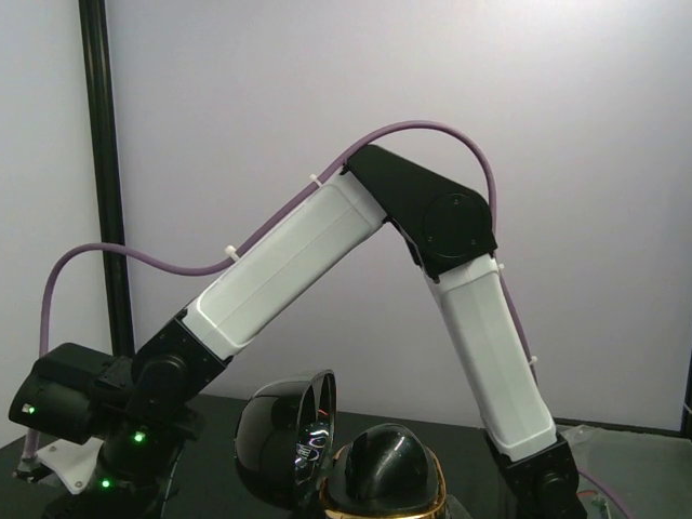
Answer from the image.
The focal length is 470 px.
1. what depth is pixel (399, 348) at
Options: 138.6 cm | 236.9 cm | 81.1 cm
81.1 cm
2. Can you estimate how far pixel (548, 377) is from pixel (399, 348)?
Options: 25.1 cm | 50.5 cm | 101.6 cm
25.1 cm
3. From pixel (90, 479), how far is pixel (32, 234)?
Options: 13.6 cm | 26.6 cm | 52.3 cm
52.3 cm
